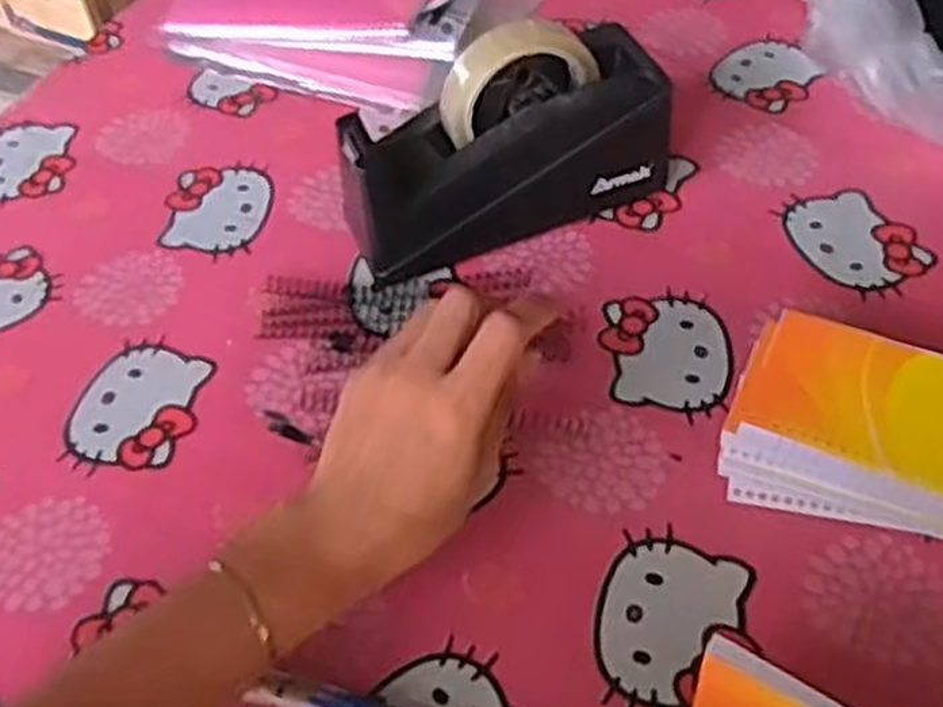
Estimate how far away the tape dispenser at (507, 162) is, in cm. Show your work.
Endpoints: (345, 212), (671, 92)
True size: about 21.2 cm
Size in the image = sqrt((671 - 345)^2 + (212 - 92)^2) = 347 px
Focal length: about 1060 px
Distance = focal length * true size / size in the image = 1060 * 21.2 / 347 = 64.8 cm
